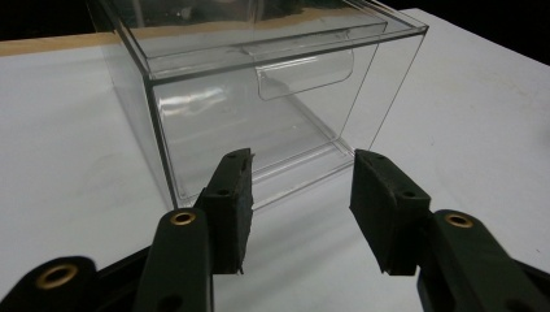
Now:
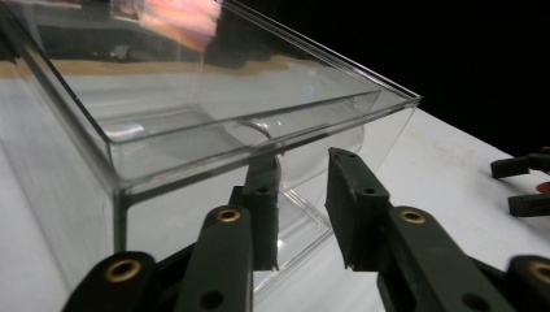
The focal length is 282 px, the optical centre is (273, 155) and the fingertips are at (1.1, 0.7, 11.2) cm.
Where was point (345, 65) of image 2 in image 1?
[366, 4]
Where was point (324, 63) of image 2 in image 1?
[350, 6]
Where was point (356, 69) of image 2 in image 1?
[373, 6]
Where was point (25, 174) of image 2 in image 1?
[129, 108]
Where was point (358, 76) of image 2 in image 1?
[371, 14]
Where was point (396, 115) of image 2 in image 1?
[397, 42]
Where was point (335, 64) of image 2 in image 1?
[357, 5]
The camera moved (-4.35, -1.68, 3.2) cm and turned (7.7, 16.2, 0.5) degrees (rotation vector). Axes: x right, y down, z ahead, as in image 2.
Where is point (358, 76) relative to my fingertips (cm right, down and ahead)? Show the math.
Match in image 1: (371, 14)
Lens distortion: small
Without the rotation = (371, 14) rotated by (-7.7, -16.2, -0.5) degrees = (284, 64)
Disparity in x = 284 - 358 = -74 px
Pixels from centre = 284 - 273 = 11 px
Depth = (focal length * move right - pixels from centre * move ahead) / disparity = (282 * (-4.35) - 11 * 3.2) / (-74) = (-1226.7 - 35.2) / (-74) = -1261.9 / (-74) = 17.1 cm
Right of the camera = (x - centre x) * depth / focal length = (358 - 273) * 17.1 / 282 = 5.2 cm
Down from the camera = (y - centre y) * depth / focal length = (76 - 155) * 17.1 / 282 = -4.8 cm
From the fingertips = (right, down, depth) - fingertips = (5.2, -4.8, 17.1) - (1.1, 0.7, 11.2) = (4.1, -5.5, 5.9) cm
Between the fingers? no
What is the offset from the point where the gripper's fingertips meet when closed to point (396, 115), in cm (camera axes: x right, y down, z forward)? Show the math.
Match in image 1: (397, 42)
Lens distortion: small
Without the rotation = (397, 42) rotated by (-7.7, -16.2, -0.5) degrees = (306, 90)
Disparity in x = 306 - 396 = -90 px
Pixels from centre = 306 - 273 = 33 px
Depth = (focal length * move right - pixels from centre * move ahead) / disparity = (282 * (-4.35) - 33 * 3.2) / (-90) = (-1226.7 - 105.6) / (-90) = -1332.3 / (-90) = 14.8 cm
Right of the camera = (x - centre x) * depth / focal length = (396 - 273) * 14.8 / 282 = 6.5 cm
Down from the camera = (y - centre y) * depth / focal length = (115 - 155) * 14.8 / 282 = -2.1 cm
From the fingertips = (right, down, depth) - fingertips = (6.5, -2.1, 14.8) - (1.1, 0.7, 11.2) = (5.4, -2.8, 3.6) cm
Between the fingers? no
